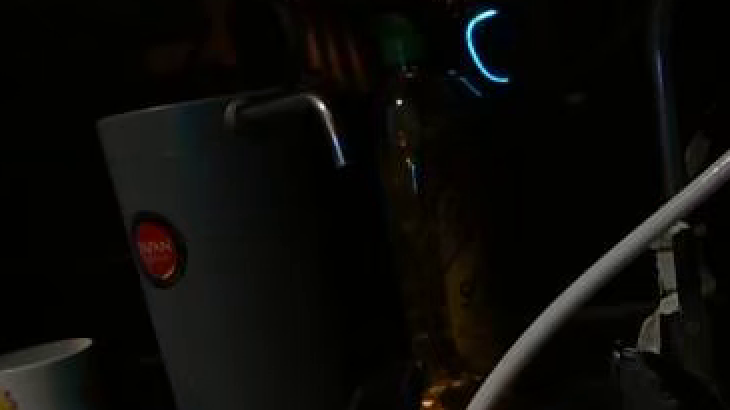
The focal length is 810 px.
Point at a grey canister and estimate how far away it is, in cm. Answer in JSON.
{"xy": [227, 183], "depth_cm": 47.8}
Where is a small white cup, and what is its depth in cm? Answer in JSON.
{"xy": [41, 395], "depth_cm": 59.7}
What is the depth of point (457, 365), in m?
0.538
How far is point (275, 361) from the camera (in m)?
0.507
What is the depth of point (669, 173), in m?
0.498
